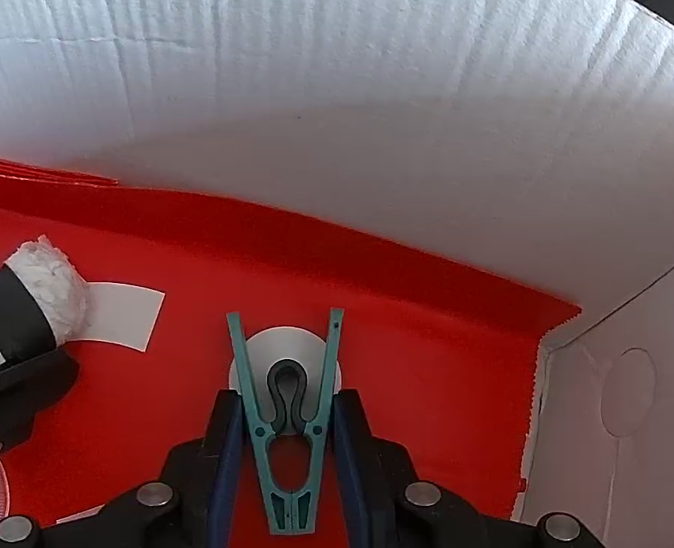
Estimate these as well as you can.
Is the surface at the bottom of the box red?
Yes, it's red.
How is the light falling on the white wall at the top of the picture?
The upper part is brightly lit, while the lower part is in soft shadow.
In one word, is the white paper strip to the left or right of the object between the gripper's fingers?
Left
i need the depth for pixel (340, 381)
13 cm or so.
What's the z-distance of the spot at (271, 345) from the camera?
The depth is 13 cm.
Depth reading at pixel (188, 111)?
Around 10 cm.
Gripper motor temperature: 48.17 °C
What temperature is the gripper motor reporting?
48.17 °C
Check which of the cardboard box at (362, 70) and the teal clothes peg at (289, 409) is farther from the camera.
My answer is the teal clothes peg.
